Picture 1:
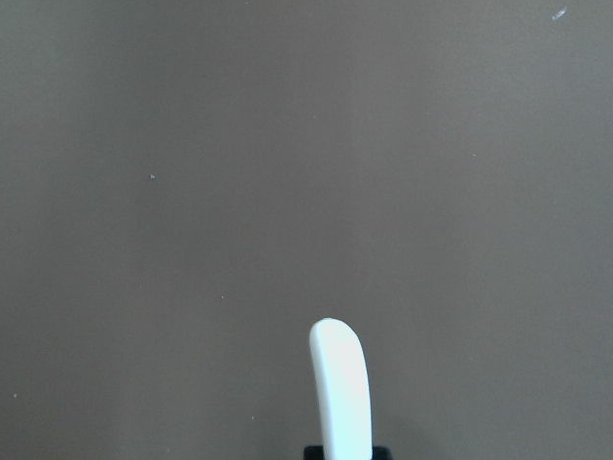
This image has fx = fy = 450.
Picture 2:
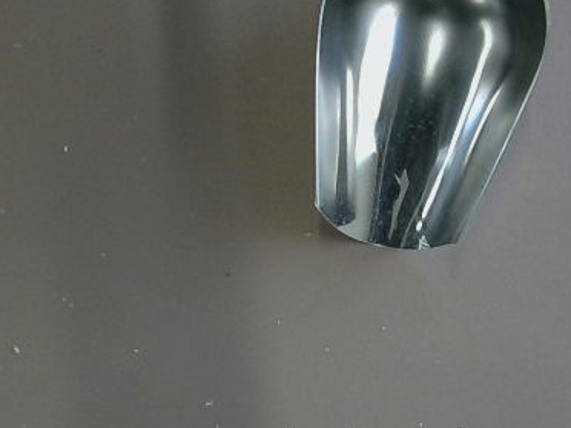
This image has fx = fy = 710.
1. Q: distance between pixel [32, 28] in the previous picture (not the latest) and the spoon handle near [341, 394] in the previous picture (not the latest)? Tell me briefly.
approx 0.364 meters
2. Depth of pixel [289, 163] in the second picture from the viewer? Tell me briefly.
0.340 meters.
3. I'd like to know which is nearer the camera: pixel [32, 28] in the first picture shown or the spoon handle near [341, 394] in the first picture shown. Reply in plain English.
The spoon handle near [341, 394] in the first picture shown, I think.
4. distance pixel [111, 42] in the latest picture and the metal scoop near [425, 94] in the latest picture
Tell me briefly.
About 0.151 meters, straight-line.
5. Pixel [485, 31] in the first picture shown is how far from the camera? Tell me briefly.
0.283 meters or so.
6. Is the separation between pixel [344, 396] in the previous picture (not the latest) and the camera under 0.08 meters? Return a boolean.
False
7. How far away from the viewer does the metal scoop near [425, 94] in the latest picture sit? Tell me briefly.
0.305 meters from the camera.
